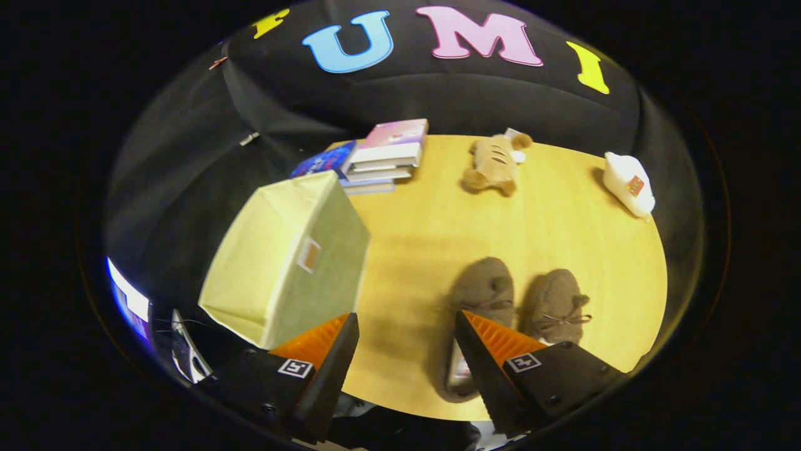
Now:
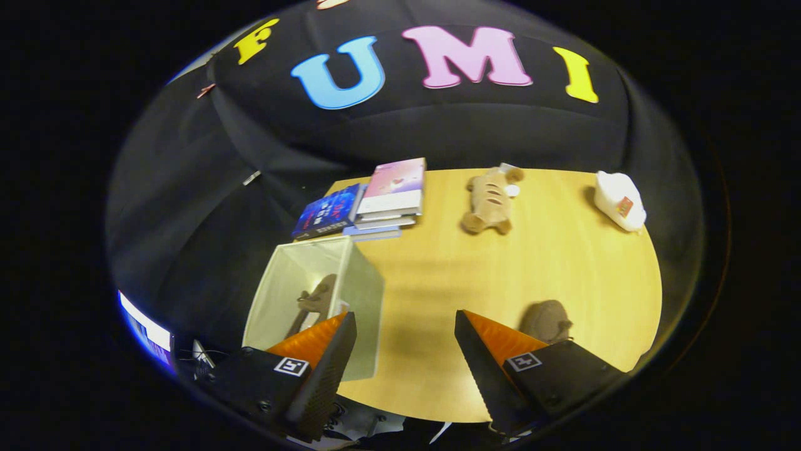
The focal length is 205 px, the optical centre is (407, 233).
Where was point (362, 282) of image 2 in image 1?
[341, 224]
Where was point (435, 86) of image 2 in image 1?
[443, 56]
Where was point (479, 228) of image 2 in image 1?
[480, 185]
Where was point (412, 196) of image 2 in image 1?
[409, 147]
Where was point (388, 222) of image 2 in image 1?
[382, 173]
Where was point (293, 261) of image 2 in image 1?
[271, 206]
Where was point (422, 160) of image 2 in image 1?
[424, 120]
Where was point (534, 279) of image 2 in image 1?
[540, 245]
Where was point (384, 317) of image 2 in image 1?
[368, 275]
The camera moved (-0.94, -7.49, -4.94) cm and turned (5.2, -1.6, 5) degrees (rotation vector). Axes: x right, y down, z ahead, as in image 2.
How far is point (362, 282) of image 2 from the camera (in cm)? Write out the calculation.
Same point in image 1: (341, 224)
Lens distortion: too large to triangulate
Estimated depth ≈ 35.0 cm
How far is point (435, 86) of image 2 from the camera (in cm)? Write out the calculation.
Same point in image 1: (443, 56)
Lens distortion: too large to triangulate
Estimated depth ≈ 48.7 cm
